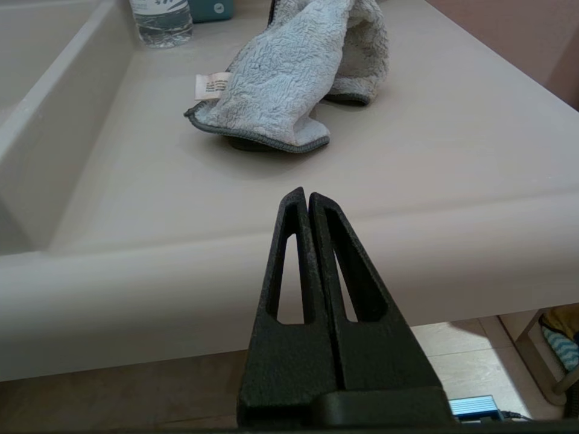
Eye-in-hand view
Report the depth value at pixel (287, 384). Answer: Around 6.9 cm
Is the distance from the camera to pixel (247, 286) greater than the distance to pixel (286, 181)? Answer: No
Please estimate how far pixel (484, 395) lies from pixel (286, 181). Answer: Around 92.4 cm
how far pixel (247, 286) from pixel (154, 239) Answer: Around 6.3 cm
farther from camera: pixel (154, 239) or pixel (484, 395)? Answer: Pixel (484, 395)
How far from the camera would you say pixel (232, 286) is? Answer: Around 21.0 cm
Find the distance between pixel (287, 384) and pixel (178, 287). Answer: Around 15.2 cm
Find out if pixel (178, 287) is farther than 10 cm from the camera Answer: Yes
